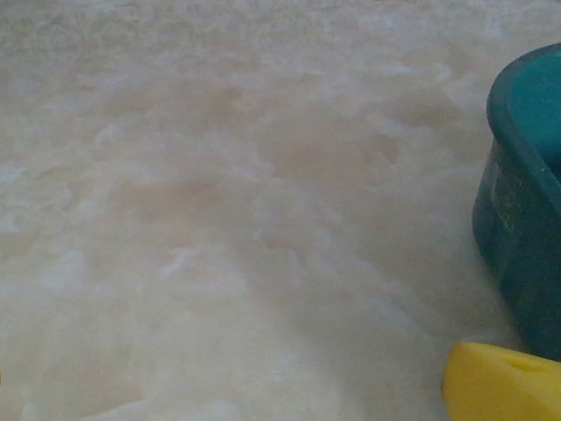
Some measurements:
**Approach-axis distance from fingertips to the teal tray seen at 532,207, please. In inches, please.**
The teal tray seen at 532,207: 1.6in.

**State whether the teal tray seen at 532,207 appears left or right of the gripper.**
The answer is right.

